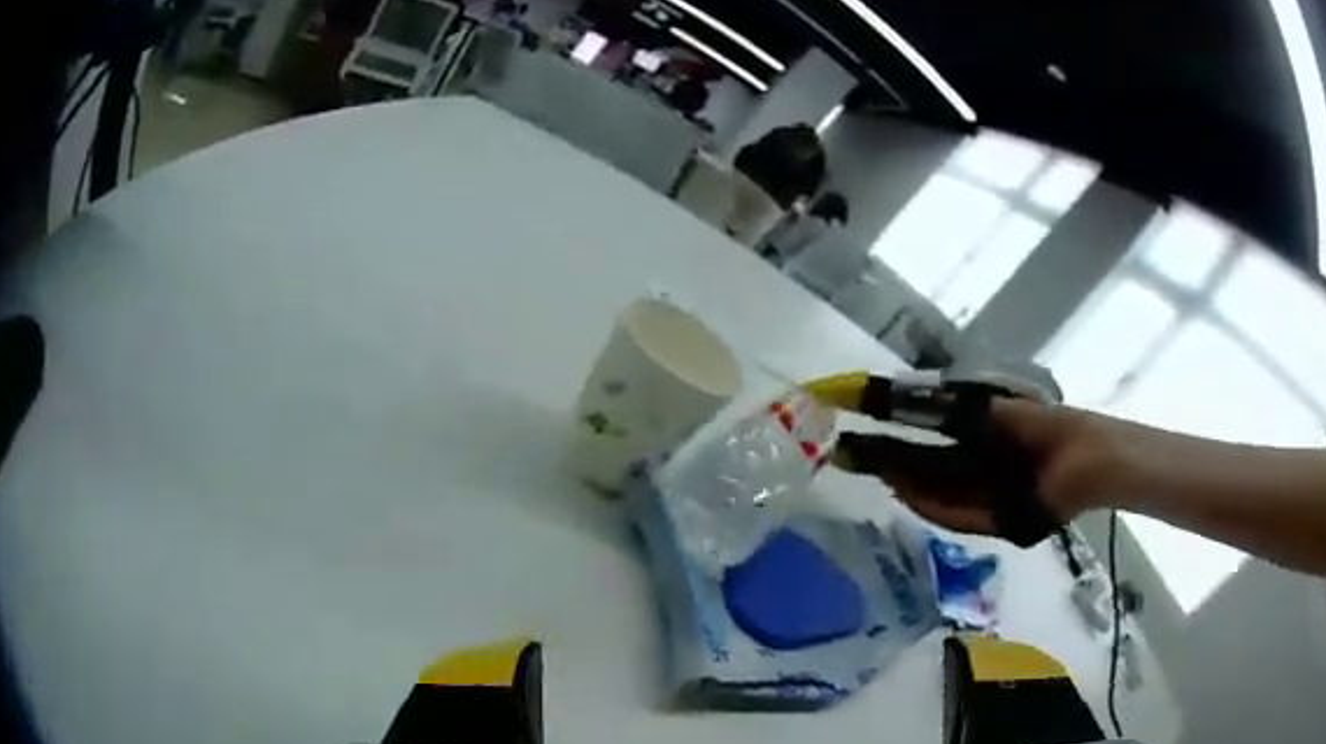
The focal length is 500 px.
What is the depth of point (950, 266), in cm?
343.4
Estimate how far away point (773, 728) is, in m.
0.192
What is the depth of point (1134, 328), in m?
2.000
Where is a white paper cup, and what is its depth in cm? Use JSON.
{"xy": [666, 375], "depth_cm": 19.5}
